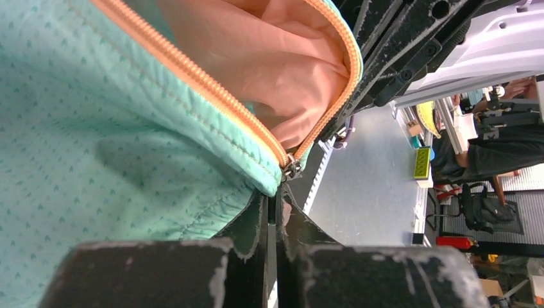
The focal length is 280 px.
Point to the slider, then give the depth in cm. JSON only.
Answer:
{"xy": [292, 168], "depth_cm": 12.0}

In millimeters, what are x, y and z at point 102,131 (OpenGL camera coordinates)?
(-82, 11, -129)

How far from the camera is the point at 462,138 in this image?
48.31 inches

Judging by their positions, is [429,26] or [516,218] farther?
[516,218]

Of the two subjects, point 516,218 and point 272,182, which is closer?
point 272,182

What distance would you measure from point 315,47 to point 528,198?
4.52 m

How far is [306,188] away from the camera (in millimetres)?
388

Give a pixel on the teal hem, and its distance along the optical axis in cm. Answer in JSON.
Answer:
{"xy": [212, 192], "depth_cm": 15.5}

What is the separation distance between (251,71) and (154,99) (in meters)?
0.04

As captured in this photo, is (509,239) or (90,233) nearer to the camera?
(90,233)

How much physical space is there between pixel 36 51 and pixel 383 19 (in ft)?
0.45

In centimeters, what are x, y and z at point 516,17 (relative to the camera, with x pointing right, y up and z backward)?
(22.4, 12.8, -25.6)

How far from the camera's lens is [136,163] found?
0.14 metres

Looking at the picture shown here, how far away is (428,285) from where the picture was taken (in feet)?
0.10

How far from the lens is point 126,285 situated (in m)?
0.03

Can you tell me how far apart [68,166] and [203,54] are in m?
0.08

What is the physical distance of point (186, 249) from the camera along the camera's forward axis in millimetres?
33

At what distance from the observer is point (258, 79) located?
0.347 ft

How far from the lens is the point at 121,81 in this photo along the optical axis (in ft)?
0.30
